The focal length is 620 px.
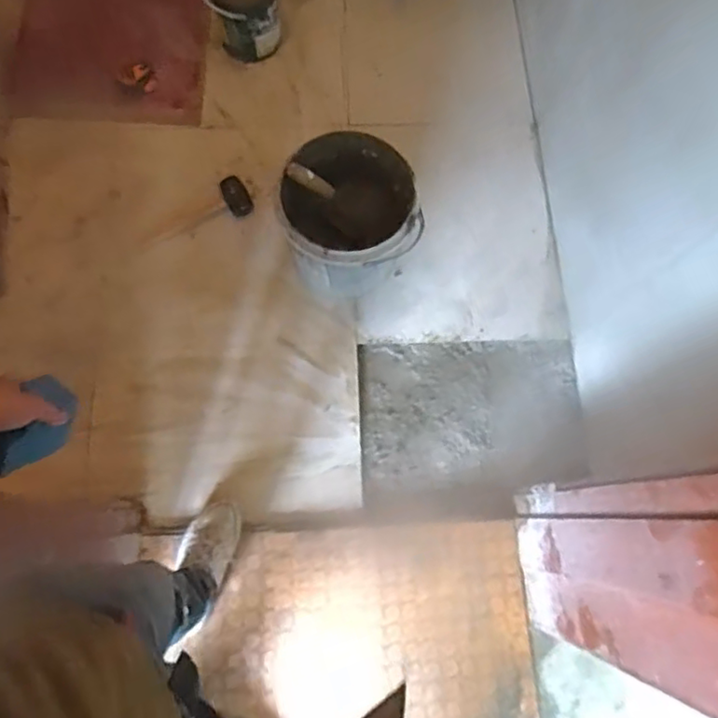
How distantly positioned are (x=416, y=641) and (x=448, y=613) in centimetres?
8.1

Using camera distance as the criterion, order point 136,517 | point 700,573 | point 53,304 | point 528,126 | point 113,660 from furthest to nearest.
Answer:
point 528,126 > point 53,304 > point 136,517 > point 700,573 > point 113,660

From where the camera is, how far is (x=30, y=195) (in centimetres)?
149.4

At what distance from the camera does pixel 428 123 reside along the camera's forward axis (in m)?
1.643

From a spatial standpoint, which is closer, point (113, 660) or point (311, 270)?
point (113, 660)

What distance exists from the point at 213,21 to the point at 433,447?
1268mm

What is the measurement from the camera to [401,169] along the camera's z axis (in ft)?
4.360

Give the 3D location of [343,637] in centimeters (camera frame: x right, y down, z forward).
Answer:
(-3.2, 53.6, 126.9)

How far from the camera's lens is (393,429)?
1.467 meters

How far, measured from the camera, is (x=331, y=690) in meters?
1.253

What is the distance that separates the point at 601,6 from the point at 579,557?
1189 millimetres

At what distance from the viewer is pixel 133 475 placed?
1.372 metres

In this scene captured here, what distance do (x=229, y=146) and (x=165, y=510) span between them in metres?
0.892

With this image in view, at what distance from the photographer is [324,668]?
1.265m

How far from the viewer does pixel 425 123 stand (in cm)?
164.5

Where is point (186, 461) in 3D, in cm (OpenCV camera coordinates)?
(-38.0, 22.0, 139.3)

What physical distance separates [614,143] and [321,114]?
71.9 centimetres

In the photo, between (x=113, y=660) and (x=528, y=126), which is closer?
(x=113, y=660)

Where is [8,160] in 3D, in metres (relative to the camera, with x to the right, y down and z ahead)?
(-0.858, -0.486, 1.470)

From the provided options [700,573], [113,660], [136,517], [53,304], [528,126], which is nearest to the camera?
[113,660]

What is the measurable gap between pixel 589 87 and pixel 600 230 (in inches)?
13.51

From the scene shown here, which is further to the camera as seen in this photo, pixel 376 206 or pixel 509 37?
pixel 509 37

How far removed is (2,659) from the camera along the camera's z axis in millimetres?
300
